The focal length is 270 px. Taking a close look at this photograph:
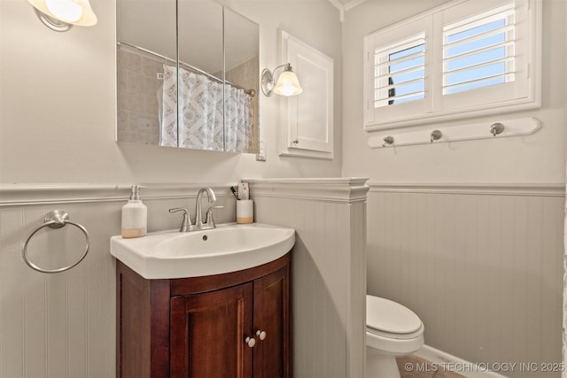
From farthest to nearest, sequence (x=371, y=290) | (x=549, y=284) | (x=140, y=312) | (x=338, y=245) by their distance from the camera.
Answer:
(x=371, y=290) → (x=549, y=284) → (x=338, y=245) → (x=140, y=312)

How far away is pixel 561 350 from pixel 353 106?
183cm

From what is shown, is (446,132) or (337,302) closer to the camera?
(337,302)

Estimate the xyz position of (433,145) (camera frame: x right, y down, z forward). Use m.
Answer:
(0.94, -0.27, 1.68)

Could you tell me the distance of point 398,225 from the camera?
182 cm

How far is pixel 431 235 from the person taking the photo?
1.69 meters

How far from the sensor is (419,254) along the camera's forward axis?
1735mm

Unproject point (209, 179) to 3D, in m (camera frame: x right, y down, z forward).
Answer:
(-0.38, -0.05, 1.36)

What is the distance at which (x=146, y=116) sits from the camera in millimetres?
1127

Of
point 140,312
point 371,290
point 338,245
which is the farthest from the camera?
point 371,290

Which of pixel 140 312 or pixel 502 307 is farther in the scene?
pixel 502 307

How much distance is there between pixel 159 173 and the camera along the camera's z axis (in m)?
1.19

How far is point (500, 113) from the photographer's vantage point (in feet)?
4.76

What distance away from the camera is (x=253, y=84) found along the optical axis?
154cm

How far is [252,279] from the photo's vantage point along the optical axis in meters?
0.92

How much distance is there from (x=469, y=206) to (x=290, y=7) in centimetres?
168

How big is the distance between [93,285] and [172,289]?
1.56 ft

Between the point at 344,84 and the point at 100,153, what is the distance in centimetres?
180

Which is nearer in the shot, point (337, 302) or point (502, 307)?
point (337, 302)

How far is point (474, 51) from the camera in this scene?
1.50 metres

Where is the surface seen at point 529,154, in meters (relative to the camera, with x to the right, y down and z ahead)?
(1.27, -0.18, 1.38)

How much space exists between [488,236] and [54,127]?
6.85 feet

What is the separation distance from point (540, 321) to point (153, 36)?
2.30 m
